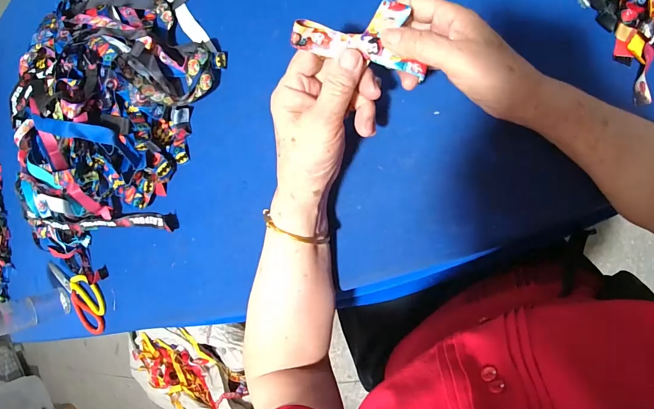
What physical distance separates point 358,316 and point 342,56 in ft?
1.14

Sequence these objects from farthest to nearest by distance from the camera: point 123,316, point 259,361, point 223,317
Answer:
point 123,316
point 223,317
point 259,361

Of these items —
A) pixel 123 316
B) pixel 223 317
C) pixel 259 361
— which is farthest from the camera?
pixel 123 316

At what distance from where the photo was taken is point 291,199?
30.9 cm

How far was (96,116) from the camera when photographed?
412 millimetres

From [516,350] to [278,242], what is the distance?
22.3 centimetres

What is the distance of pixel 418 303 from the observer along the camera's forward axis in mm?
440

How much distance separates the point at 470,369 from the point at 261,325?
0.20m

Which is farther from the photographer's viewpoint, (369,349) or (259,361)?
(369,349)

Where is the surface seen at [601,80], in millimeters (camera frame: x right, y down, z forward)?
(263, -120, 267)

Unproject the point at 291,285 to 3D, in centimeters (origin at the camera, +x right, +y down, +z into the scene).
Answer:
(-3.4, 7.5, 33.8)

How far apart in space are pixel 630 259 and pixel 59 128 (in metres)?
1.38

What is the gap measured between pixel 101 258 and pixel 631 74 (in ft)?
2.49

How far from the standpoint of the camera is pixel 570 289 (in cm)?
33.3

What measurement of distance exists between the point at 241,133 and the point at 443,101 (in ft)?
0.73

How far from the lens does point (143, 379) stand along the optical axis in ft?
4.01

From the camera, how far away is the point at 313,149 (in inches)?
11.15

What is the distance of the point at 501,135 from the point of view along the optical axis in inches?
11.68

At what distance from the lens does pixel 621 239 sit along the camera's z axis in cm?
84.2

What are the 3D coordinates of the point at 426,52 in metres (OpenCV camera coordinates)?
(0.069, -0.107, 0.236)

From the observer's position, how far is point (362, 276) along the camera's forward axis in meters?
0.38
